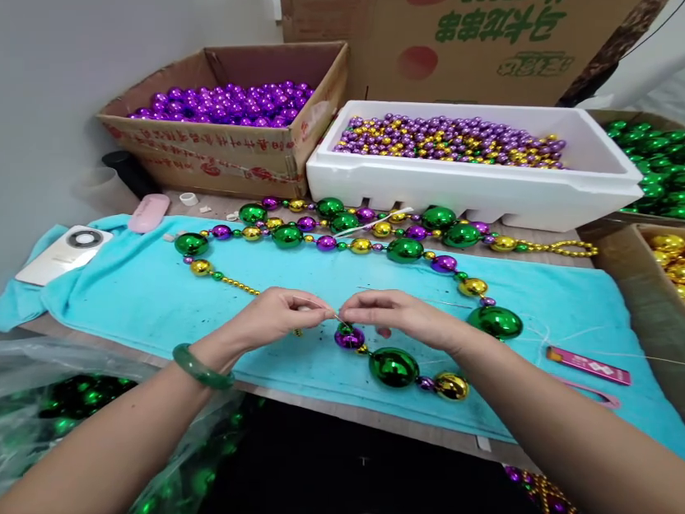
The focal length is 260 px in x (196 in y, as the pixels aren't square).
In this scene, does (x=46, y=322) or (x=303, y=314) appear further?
(x=46, y=322)

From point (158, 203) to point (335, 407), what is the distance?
596 mm

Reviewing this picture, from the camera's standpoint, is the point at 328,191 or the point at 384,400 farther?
the point at 328,191

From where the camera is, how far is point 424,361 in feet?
1.22

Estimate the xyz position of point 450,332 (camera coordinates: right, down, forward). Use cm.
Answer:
(9.5, 9.1, 26.2)

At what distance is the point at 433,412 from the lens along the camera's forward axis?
1.111 feet

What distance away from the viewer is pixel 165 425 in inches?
7.68

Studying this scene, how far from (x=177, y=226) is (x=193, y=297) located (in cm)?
21.2

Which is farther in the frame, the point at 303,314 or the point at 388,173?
the point at 388,173

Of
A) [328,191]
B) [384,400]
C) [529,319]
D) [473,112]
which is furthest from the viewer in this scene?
[473,112]

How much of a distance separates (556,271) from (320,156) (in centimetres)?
47.3

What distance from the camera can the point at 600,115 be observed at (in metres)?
0.98

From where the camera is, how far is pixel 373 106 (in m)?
0.61

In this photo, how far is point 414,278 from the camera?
46.5cm

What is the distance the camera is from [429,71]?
670 millimetres

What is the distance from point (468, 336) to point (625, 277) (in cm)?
39.5

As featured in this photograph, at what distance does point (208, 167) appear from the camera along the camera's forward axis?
1.533ft

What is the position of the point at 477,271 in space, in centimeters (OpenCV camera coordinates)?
(22.0, 3.1, 48.5)

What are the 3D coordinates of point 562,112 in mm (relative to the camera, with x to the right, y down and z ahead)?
(438, -390, 603)

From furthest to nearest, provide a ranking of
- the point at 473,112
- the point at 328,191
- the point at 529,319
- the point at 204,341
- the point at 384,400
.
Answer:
the point at 473,112
the point at 328,191
the point at 529,319
the point at 384,400
the point at 204,341

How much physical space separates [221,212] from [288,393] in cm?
46.0

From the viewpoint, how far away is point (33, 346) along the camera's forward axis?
284 mm

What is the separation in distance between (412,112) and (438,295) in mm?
543
